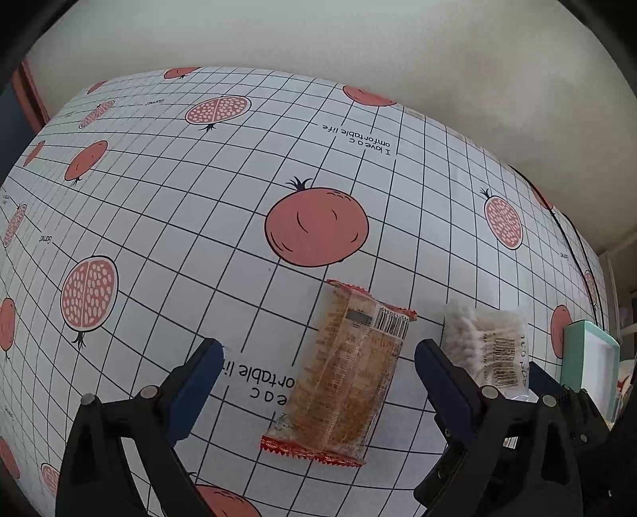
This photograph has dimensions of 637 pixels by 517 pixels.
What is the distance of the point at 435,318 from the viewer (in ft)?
0.494

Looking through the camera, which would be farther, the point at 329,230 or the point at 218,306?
the point at 329,230

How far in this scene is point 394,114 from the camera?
0.230 metres

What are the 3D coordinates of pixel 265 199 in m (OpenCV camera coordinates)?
(-0.037, -0.052, 0.166)

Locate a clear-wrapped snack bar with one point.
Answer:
[346,378]

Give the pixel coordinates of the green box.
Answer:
(593, 358)

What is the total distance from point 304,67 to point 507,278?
15.51 inches

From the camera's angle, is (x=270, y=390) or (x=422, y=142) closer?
(x=270, y=390)

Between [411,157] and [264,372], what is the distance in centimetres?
22.0

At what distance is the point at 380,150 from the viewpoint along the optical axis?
201 millimetres

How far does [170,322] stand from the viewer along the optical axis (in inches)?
5.03

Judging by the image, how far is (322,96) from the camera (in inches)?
8.89

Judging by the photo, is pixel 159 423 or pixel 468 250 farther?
pixel 468 250

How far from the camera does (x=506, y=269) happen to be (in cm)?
17.6

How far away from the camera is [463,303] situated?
5.24 inches

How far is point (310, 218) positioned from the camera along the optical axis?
0.165m

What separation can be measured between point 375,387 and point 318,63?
0.412m

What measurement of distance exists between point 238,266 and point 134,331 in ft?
0.272

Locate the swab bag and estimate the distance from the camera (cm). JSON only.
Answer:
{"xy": [488, 346], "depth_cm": 11.5}

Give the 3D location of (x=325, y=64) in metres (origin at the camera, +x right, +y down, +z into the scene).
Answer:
(0.012, -0.318, 0.271)
